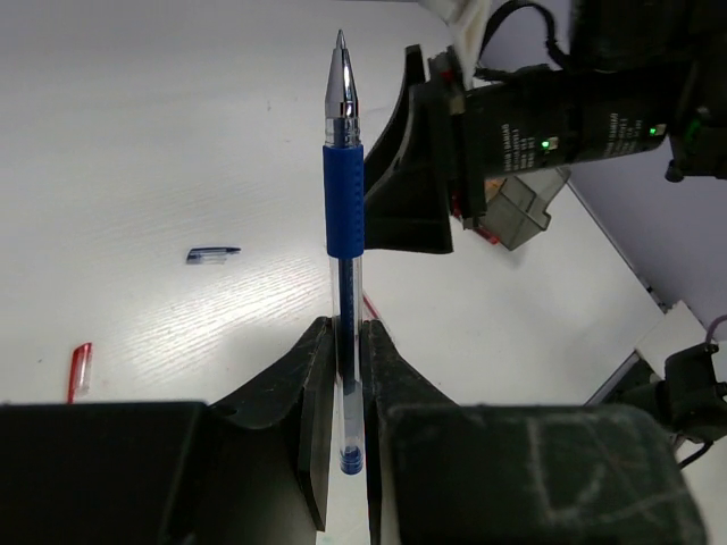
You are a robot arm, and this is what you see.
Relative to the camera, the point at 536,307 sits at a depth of 0.586 m.
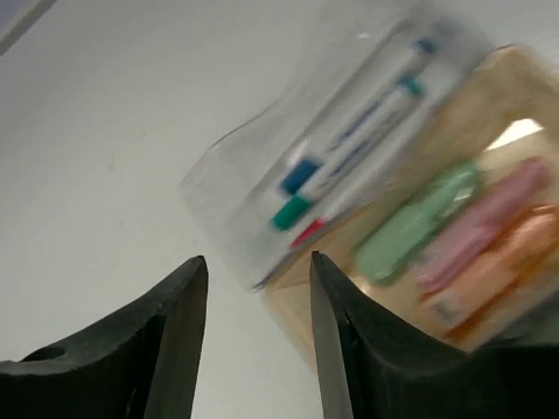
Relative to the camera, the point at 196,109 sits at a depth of 0.355 m.
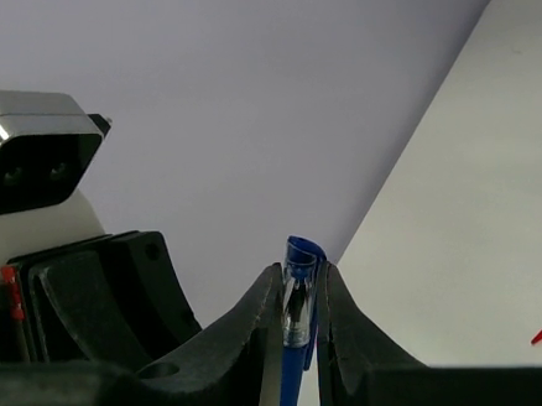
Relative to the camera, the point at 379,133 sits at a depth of 0.678 m.
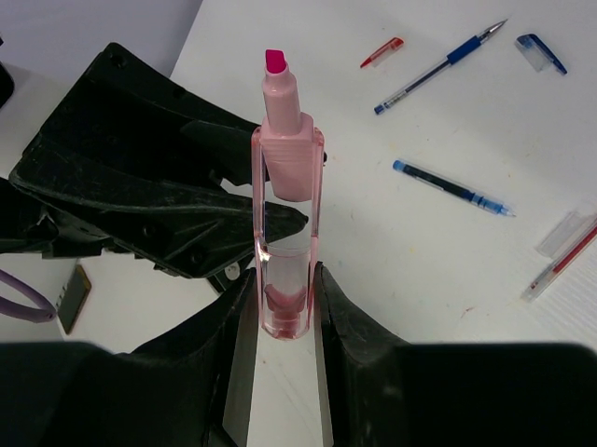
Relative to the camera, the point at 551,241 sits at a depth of 0.297 m.
